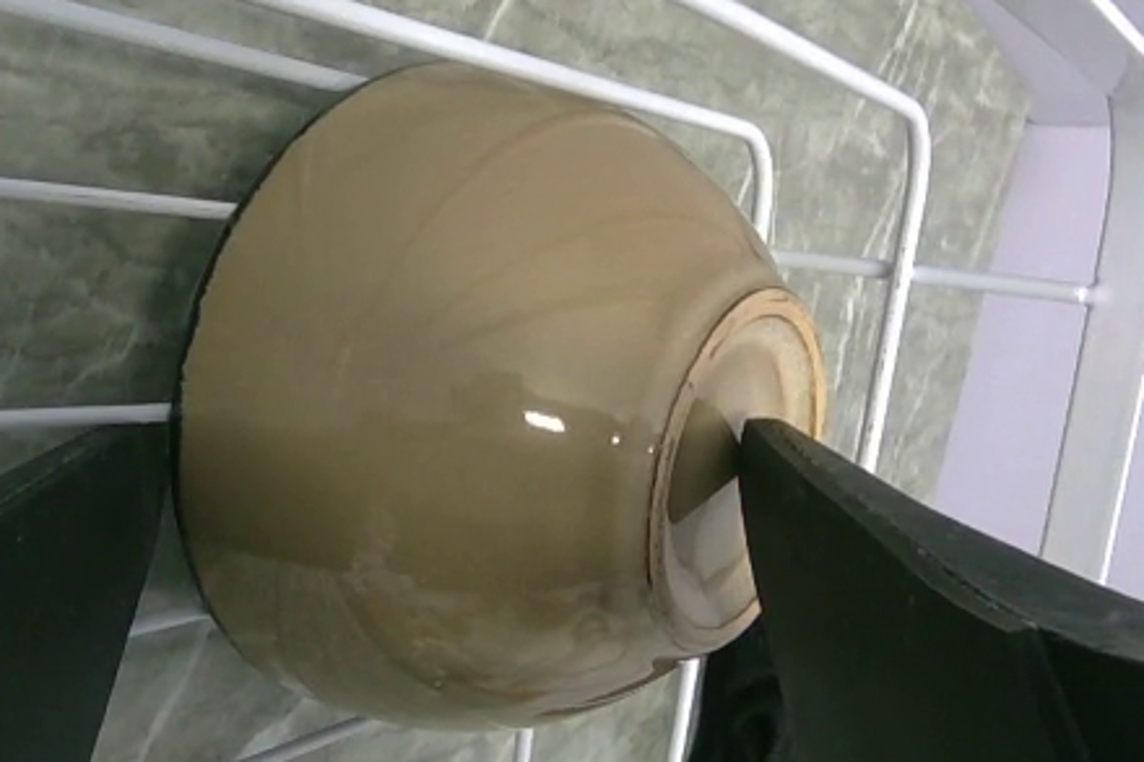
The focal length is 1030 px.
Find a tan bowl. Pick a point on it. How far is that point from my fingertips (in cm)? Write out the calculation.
Where the fingertips would meet: at (443, 439), depth ≈ 14.9 cm
Tan bowl: at (487, 318), depth ≈ 12.9 cm
Forward = object depth - fingertip depth = 12.9 - 14.9 = -2.0 cm
Right of the fingertips ≈ 0.6 cm
Down from the fingertips ≈ -1.8 cm
Distance = sqrt(forward^2 + right^2 + down^2) = sqrt((-2.0)^2 + 0.6^2 + (-1.8)^2) = 2.8 cm
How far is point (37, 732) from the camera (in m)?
0.11
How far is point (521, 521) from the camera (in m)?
0.13
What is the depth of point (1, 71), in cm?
14.1
